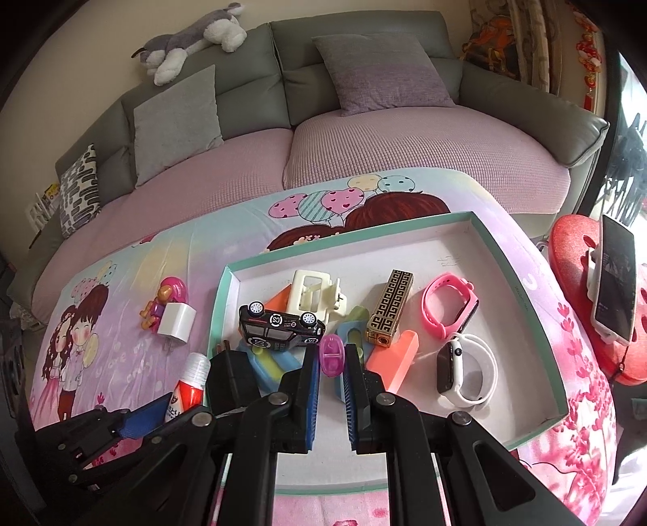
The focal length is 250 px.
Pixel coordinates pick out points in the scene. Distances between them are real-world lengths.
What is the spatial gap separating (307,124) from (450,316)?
0.799m

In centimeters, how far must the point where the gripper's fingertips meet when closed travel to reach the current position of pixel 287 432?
6.4

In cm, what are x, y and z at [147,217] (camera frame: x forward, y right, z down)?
(50.6, -46.9, -17.7)

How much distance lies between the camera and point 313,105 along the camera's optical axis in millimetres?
739

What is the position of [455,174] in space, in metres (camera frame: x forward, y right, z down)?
(0.358, 0.219, -0.192)

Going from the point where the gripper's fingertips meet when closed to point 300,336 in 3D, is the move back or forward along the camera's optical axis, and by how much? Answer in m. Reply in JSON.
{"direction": "forward", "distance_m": 0.068}

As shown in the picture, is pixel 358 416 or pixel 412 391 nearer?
pixel 358 416

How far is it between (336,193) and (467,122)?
20.58 inches

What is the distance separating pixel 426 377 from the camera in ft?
0.600

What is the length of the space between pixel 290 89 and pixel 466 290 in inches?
37.56

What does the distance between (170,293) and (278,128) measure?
0.801 meters

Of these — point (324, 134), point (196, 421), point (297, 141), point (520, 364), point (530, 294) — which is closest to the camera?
point (196, 421)

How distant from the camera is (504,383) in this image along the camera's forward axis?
6.24 inches

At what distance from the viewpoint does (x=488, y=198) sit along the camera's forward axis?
0.309 meters

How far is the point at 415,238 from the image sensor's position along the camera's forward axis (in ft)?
0.854

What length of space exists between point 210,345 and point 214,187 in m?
0.430

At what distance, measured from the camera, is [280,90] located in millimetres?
733

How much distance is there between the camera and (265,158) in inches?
22.55

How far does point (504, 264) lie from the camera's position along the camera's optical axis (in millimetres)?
199

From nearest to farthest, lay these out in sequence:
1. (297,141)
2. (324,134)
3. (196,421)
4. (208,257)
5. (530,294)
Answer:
(196,421)
(530,294)
(208,257)
(324,134)
(297,141)

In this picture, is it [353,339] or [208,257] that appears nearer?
[353,339]

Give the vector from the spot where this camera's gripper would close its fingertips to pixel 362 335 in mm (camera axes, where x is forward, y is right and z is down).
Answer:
(71, 27, 4)

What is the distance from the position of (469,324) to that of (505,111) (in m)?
0.856

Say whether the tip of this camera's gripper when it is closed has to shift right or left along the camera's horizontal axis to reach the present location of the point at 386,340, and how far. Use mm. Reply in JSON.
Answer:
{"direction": "right", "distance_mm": 43}

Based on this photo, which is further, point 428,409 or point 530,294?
point 530,294

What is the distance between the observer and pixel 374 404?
75 mm

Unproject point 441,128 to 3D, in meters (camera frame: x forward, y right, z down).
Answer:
(0.488, 0.286, -0.399)
